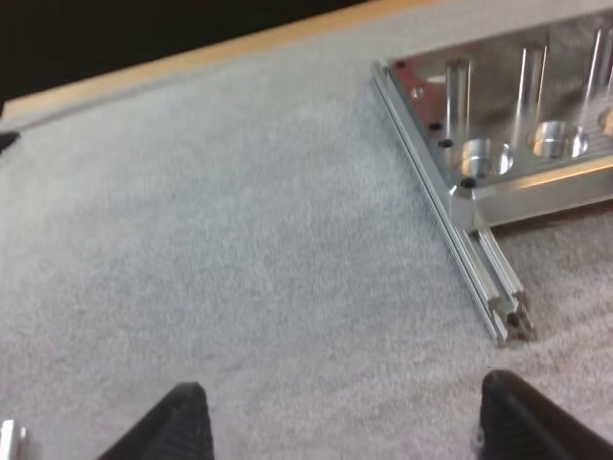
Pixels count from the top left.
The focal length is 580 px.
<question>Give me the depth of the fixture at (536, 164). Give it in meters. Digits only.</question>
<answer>0.391</answer>
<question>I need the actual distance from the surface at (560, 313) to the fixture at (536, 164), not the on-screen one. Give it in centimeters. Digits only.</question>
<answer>9.9</answer>
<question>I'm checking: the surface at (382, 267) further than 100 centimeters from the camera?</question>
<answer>nope</answer>
